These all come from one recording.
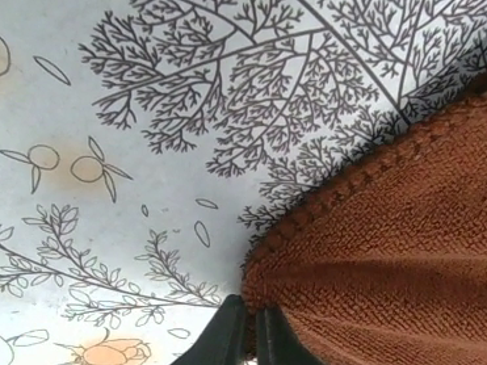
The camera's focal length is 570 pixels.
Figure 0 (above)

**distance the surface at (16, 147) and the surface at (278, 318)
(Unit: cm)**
6.4 centimetres

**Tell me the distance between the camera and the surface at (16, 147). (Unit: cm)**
11.5 centimetres

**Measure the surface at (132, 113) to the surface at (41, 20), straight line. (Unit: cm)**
2.4 centimetres

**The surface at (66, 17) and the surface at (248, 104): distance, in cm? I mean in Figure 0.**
3.8 centimetres

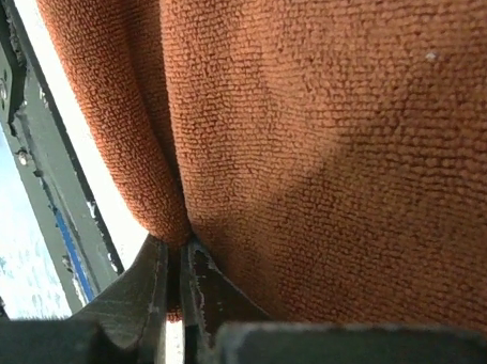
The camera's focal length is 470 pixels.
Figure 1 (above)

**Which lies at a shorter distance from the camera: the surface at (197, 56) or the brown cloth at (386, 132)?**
the brown cloth at (386, 132)

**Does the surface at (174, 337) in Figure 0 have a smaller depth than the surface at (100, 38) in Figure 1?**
nope

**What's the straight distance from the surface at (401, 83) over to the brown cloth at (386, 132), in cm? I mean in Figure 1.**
0.8 centimetres

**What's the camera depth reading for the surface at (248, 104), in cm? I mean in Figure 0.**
11.9 centimetres

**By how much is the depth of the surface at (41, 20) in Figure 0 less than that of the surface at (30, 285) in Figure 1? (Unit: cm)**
34.9 centimetres

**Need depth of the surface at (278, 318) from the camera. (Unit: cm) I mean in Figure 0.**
12.0 centimetres

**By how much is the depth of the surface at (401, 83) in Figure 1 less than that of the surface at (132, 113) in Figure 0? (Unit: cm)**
4.0 centimetres

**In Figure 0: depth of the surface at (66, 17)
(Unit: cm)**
10.1 centimetres

